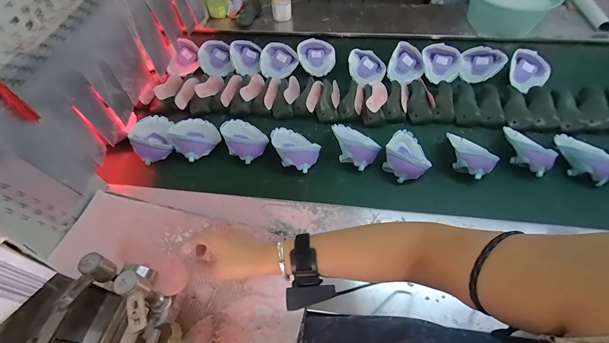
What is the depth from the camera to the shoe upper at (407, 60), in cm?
102.8
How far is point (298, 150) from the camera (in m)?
0.78
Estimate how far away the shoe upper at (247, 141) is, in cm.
84.7
